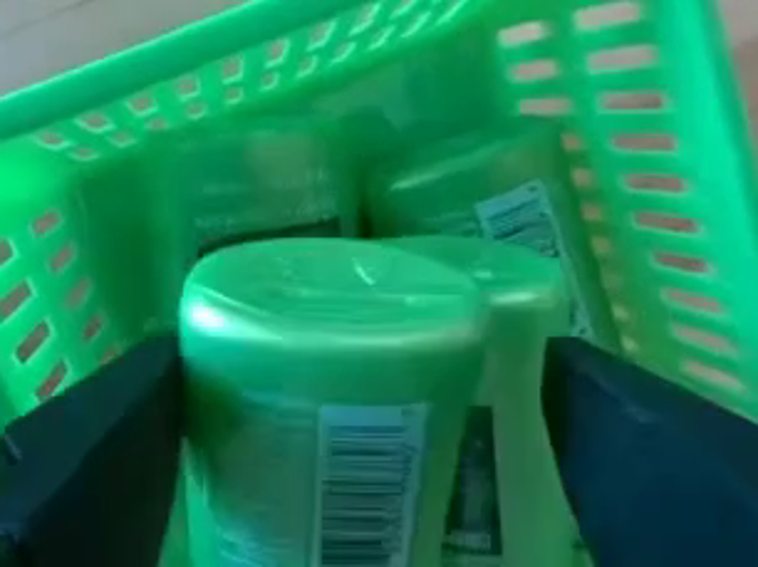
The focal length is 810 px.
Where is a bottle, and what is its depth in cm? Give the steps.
Location: (328, 325)
Opposite edges: (187, 456), (457, 456)
Size in pixels = 457 - 187 = 270 px
Real size ≈ 3.1 cm
Depth = focal length * real size / size in pixels = 810 * 3.1 / 270 = 9.3 cm
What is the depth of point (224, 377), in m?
0.087
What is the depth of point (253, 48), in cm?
11.6
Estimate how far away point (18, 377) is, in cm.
12.8
